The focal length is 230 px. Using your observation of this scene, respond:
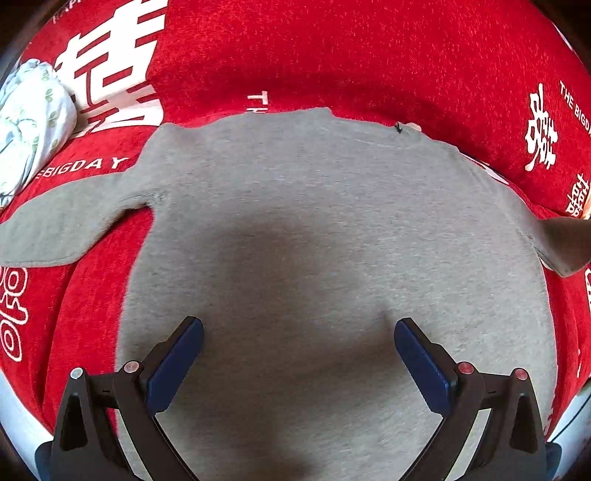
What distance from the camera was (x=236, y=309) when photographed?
0.118 m

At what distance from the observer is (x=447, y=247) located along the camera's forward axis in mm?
157

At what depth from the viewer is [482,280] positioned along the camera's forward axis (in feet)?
0.469

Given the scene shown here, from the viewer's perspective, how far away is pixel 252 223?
149 millimetres

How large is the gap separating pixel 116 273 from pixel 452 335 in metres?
0.239

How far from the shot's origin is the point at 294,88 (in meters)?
0.266

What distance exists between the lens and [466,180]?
0.226 meters

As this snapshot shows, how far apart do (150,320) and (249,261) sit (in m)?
0.070

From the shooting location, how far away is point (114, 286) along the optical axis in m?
0.122

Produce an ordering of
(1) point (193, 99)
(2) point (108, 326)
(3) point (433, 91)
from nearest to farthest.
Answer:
1. (2) point (108, 326)
2. (3) point (433, 91)
3. (1) point (193, 99)

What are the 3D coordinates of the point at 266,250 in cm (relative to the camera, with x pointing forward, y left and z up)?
(13.9, 1.9, 0.1)

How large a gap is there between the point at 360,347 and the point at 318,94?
0.319 metres

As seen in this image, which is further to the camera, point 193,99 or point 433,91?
point 193,99

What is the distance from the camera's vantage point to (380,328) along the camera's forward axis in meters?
0.119

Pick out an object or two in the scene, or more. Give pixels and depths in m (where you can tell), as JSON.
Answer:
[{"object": "red sofa cover", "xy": [332, 52]}, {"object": "small grey sweater", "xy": [303, 229], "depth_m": 0.150}]

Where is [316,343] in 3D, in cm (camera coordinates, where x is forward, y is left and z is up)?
(11.3, -1.0, -4.8)

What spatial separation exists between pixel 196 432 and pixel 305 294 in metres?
0.100

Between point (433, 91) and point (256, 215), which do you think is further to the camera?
point (433, 91)
